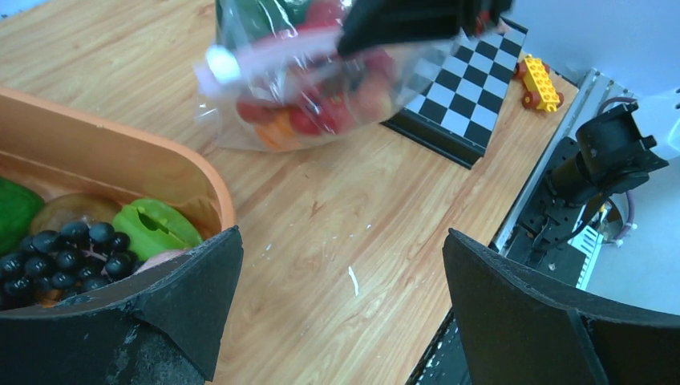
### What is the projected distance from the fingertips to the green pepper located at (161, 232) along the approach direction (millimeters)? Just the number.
95

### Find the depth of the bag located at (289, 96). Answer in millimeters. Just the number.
258

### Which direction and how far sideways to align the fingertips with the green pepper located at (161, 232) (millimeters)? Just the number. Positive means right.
-172

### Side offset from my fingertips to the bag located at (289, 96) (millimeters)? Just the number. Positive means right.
-42

